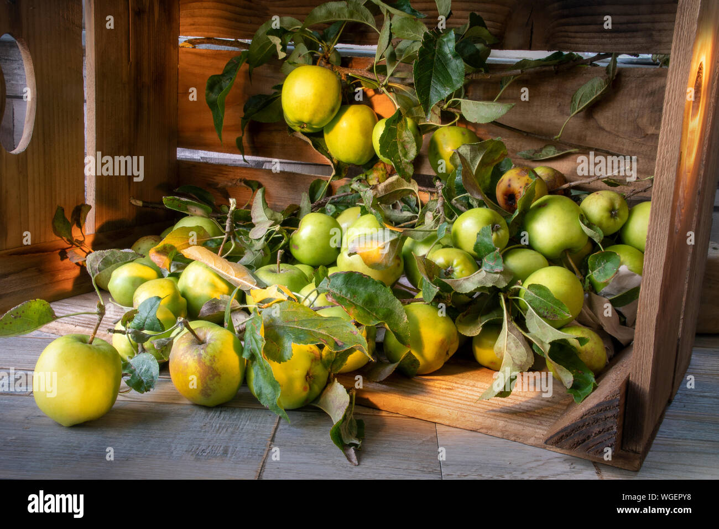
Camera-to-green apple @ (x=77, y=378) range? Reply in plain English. Depth: 67.9 centimetres.
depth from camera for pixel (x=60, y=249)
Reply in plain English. It's 95.6 centimetres away.
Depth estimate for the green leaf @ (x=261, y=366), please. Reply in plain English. 69.3 centimetres.
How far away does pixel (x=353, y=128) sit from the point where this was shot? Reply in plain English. Around 96.8 centimetres.
